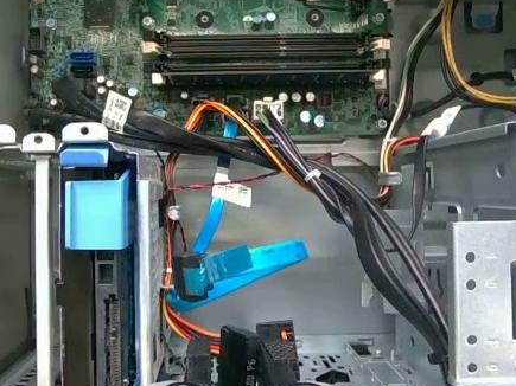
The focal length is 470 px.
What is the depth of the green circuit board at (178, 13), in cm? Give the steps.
Actual size ≈ 24.3 cm
Endpoints: (31, 13), (388, 13)
Apparent size = 388 - 31 = 357 px
Distance from the camera = focal length * actual size / apparent size = 470 * 24.3 / 357 = 32.0 cm
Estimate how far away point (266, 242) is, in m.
0.335
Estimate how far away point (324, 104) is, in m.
0.310
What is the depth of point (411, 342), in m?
0.295
